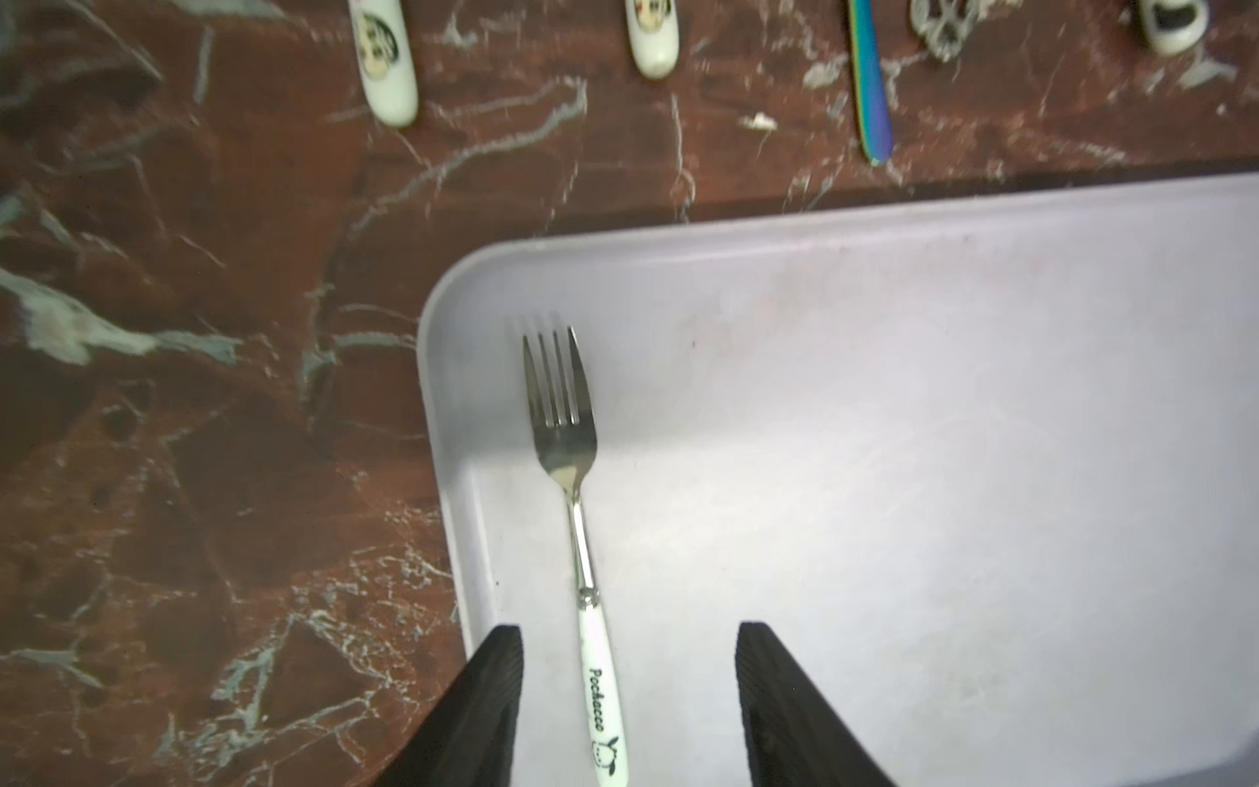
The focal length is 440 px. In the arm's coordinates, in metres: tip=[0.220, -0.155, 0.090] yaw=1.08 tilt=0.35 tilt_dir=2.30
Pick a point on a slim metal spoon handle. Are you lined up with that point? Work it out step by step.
Slim metal spoon handle: pixel (873, 88)
Going straight down, the gripper lands at: (604, 500)
Gap right in the picture: about 0.099 m
Gap up in the picture: about 0.143 m
Picture right, in the arm's axes = (cos(yaw), sin(yaw)) = (cos(1.08), sin(1.08)) = (0.471, 0.882)
Picture up, in the arm's axes = (-sin(yaw), cos(yaw)) = (-0.882, 0.471)
Move = gap right * picture right + gap up * picture up = 0.099 * (0.471, 0.882) + 0.143 * (-0.882, 0.471) = (-0.079, 0.155) m
Goal = tip + move = (0.220, -0.155) + (-0.079, 0.155) = (0.141, 0.000) m
Distance to move = sqrt((-0.079)^2 + 0.155^2) = 0.174 m
Lined up (within 0.02 m)? 0.174 >= 0.02, so no
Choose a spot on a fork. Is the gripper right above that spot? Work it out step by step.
Fork: pixel (562, 437)
Going straight down, the gripper lands at: (604, 500)
Gap right in the picture: about -0.015 m
Gap up in the picture: about 0.025 m
Picture right, in the arm's axes = (cos(yaw), sin(yaw)) = (cos(1.08), sin(1.08)) = (0.471, 0.882)
Picture up, in the arm's axes = (-sin(yaw), cos(yaw)) = (-0.882, 0.471)
Move = gap right * picture right + gap up * picture up = -0.015 * (0.471, 0.882) + 0.025 * (-0.882, 0.471) = (-0.029, -0.001) m
Goal = tip + move = (0.220, -0.155) + (-0.029, -0.001) = (0.191, -0.156) m
Distance to move = sqrt((-0.029)^2 + (-0.001)^2) = 0.029 m
Lined up (within 0.02 m)? 0.029 >= 0.02, so no
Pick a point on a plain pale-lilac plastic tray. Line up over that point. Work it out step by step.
Plain pale-lilac plastic tray: pixel (954, 477)
Going straight down, the gripper lands at: (604, 500)
Gap right in the picture: about 0.146 m
Gap up in the picture: about 0.004 m
Picture right, in the arm's axes = (cos(yaw), sin(yaw)) = (cos(1.08), sin(1.08)) = (0.471, 0.882)
Picture up, in the arm's axes = (-sin(yaw), cos(yaw)) = (-0.882, 0.471)
Move = gap right * picture right + gap up * picture up = 0.146 * (0.471, 0.882) + 0.004 * (-0.882, 0.471) = (0.065, 0.131) m
Goal = tip + move = (0.220, -0.155) + (0.065, 0.131) = (0.285, -0.024) m
Distance to move = sqrt(0.065^2 + 0.131^2) = 0.146 m
Lined up before the move (within 0.02 m)? 0.146 >= 0.02, so no
